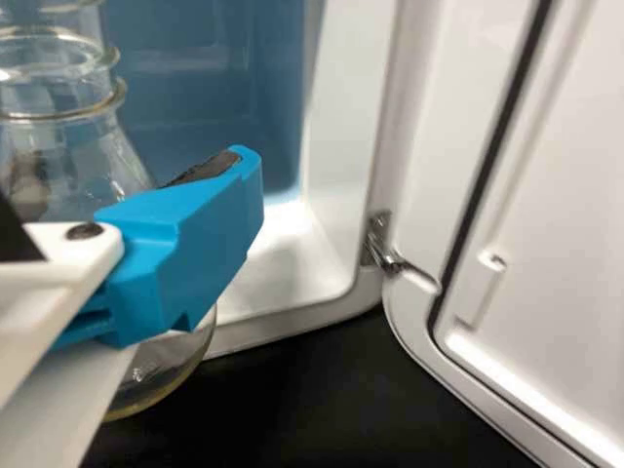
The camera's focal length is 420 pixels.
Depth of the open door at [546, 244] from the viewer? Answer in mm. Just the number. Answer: 140
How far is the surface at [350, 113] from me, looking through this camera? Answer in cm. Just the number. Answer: 17.7
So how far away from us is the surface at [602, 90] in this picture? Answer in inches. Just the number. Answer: 4.4
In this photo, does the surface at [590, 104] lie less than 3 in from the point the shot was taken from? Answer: No
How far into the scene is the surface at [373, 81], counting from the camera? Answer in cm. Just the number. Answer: 15.5
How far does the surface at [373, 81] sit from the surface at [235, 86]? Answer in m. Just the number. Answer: 0.190
